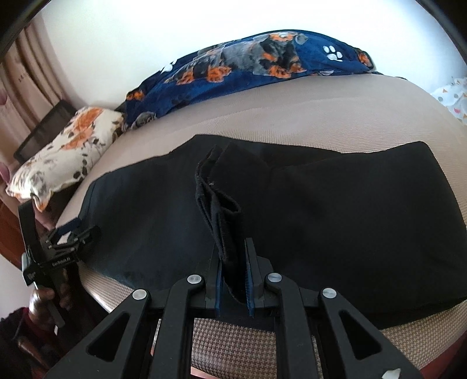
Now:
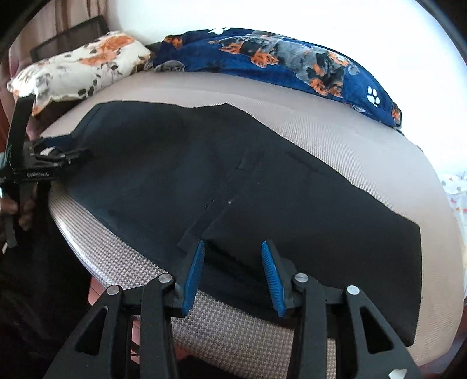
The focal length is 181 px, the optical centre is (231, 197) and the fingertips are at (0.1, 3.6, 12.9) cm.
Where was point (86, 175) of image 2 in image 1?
[101, 249]
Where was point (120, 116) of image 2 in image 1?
[113, 186]
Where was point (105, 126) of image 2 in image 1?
[104, 199]
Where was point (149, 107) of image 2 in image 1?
[134, 168]
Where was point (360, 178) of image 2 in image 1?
[352, 141]
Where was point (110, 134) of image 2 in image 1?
[110, 205]
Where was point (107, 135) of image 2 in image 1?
[108, 207]
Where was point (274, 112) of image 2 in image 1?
[244, 120]
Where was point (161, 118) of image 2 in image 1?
[147, 174]
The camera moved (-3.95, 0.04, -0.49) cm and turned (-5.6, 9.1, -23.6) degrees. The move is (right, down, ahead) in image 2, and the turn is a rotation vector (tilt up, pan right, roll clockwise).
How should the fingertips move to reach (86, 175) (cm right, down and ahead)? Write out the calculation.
Match in image 1: (101, 249)
Lens distortion: too large to triangulate
Estimated depth ≈ 16.5 cm
Right of the camera ≈ -17.7 cm
Down from the camera ≈ -2.6 cm
Offset = (right, down, depth) - fingertips = (-17.7, -2.6, 16.5) - (0.1, 3.6, 12.9) = (-17.8, -6.2, 3.6) cm
Between the fingers? no
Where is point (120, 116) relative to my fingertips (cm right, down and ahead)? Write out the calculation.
Match in image 1: (113, 186)
Lens distortion: large, but it mostly cancels out here
Without the rotation = (113, 186) rotated by (5.6, -9.1, 23.6) degrees = (85, 106)
Disparity in x = 85 - 120 = -35 px
Pixels from centre = 85 - 231 = -146 px
Depth = (focal length * move right - pixels from centre * move ahead) / disparity = (181 * (-3.95) - (-146) * (-0.49)) / (-35) = (-714.95 - 71.54) / (-35) = -786.49 / (-35) = 22.5 cm
Right of the camera ≈ -17.8 cm
Down from the camera ≈ -12.9 cm
Offset = (right, down, depth) - fingertips = (-17.8, -12.9, 22.5) - (0.1, 3.6, 12.9) = (-17.9, -16.5, 9.6) cm
Between the fingers? no
